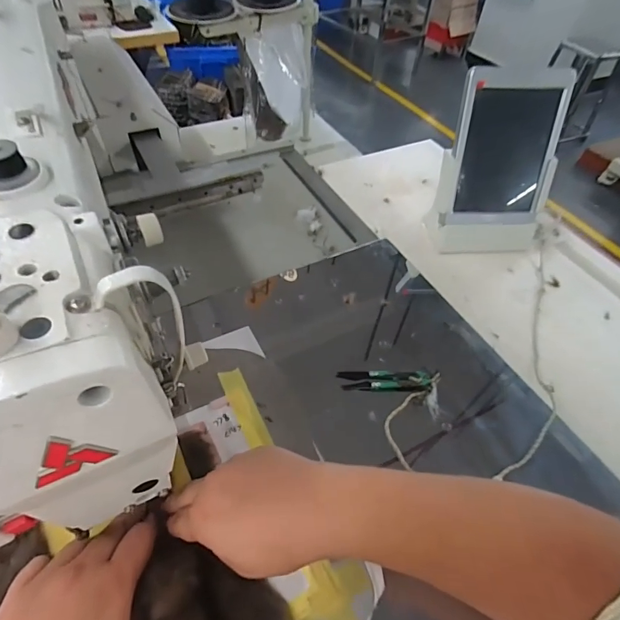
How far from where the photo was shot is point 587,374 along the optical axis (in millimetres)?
500

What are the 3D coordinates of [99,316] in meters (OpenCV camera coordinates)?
(-0.102, 0.003, 0.199)

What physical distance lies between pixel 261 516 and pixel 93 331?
0.546 ft

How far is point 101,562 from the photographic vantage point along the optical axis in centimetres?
28.5

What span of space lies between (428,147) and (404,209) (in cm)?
20.1

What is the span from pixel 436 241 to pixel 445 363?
24.8 centimetres

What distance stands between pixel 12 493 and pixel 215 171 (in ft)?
1.71

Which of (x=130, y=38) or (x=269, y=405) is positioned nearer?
(x=269, y=405)

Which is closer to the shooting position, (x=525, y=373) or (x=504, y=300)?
(x=525, y=373)

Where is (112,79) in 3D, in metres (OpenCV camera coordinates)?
(-0.359, -0.418, 0.742)

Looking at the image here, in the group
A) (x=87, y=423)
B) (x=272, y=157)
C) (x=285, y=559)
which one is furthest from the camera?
(x=272, y=157)

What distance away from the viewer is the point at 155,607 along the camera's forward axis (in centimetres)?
29.4

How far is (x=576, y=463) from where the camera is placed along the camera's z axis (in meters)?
0.42

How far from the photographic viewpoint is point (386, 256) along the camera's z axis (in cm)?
61.4

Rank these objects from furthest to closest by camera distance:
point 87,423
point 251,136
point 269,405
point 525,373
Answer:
point 251,136 > point 525,373 > point 269,405 > point 87,423

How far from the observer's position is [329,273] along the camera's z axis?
579mm

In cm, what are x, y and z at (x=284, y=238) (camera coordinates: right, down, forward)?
(-3.9, -11.0, 63.0)

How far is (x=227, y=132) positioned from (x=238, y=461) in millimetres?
947

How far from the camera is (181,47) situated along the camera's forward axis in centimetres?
160.0

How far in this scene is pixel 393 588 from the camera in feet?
1.29

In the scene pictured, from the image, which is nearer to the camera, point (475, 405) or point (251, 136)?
point (475, 405)

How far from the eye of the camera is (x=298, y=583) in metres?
0.35

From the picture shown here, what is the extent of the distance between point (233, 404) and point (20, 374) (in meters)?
0.28
